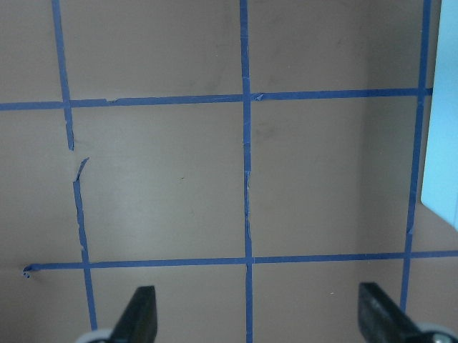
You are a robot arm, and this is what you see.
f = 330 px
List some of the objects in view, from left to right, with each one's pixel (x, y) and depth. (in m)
blue tape: [37, 105]; 0.455 m
blue tape: [226, 98]; 0.455 m
blue tape: [245, 78]; 0.450 m
blue tape: [411, 91]; 0.456 m
light blue panel: [439, 193]; 0.438 m
blue tape: [448, 253]; 0.507 m

